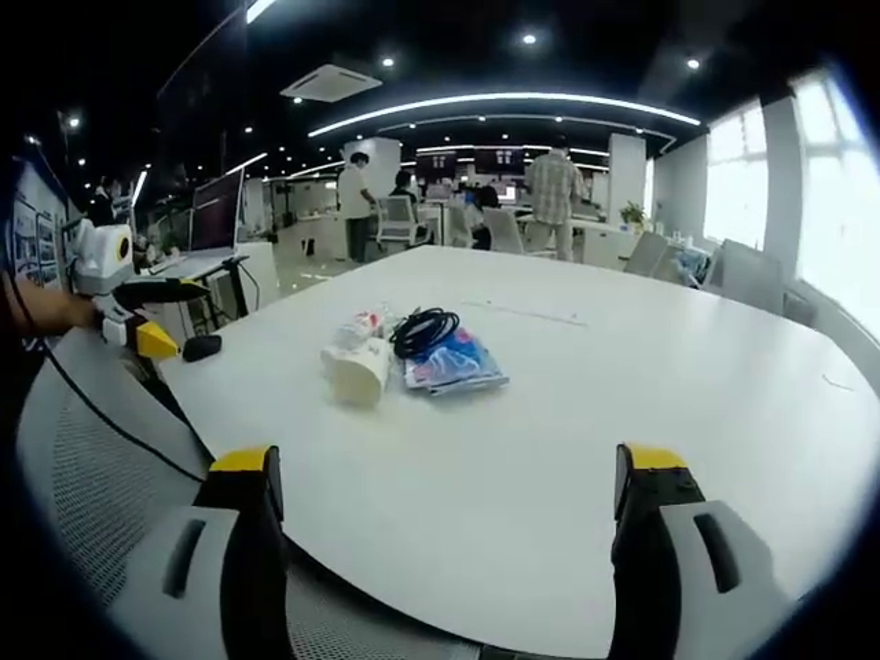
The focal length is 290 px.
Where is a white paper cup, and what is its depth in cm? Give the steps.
Position in the image: (359, 371)
Opposite edges: (356, 347), (371, 406)
Apparent size = √((371 - 356)² + (406 - 347)²) = 61 px
Physical size ≈ 7.5 cm
Distance from the camera = focal length · physical size / apparent size = 290 · 7.5 / 61 = 35.7 cm
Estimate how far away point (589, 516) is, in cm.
19.6
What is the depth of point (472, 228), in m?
2.685
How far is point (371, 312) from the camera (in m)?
0.469
